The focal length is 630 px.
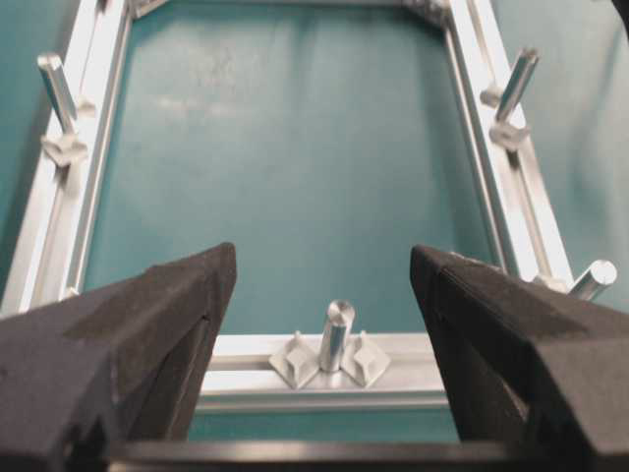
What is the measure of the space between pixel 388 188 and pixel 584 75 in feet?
0.66

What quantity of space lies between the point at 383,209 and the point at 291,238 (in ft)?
0.21

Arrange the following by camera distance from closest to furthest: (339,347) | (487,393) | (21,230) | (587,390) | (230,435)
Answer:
(587,390) → (487,393) → (339,347) → (230,435) → (21,230)

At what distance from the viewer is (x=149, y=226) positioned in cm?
38.6

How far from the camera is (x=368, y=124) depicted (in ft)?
1.46

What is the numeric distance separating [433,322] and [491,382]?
0.02m

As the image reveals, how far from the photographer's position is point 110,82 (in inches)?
16.94

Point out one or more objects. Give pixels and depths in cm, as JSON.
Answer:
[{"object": "pin", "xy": [334, 334], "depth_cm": 27.2}]

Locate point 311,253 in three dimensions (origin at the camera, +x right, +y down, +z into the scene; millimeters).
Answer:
(5, 13, 382)

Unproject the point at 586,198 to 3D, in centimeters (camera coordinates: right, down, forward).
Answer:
(18.8, -2.3, 41.4)

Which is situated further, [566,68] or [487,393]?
[566,68]

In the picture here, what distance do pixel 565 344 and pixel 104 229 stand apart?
1.094 ft

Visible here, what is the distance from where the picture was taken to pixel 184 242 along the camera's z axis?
381mm

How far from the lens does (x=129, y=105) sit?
1.455 feet

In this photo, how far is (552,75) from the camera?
0.48 metres

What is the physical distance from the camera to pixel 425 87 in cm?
47.1

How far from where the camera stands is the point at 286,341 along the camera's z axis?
0.31 meters

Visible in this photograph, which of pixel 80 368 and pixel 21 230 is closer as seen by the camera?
pixel 80 368
